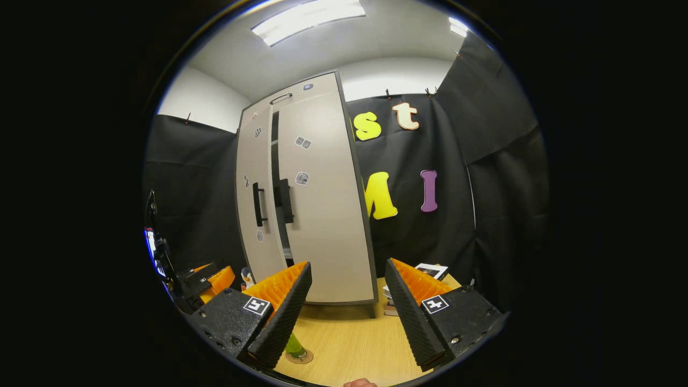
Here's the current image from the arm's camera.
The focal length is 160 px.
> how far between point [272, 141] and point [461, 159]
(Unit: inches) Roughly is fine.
The distance is about 44 inches.
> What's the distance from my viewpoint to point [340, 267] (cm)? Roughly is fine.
Somewhere near 44 centimeters.
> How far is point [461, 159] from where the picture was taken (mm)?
Roughly 843 millimeters.
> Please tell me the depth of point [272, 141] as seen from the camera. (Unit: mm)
494 millimeters.
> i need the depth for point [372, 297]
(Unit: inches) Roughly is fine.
17 inches.
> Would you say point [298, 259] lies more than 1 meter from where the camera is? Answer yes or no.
No.
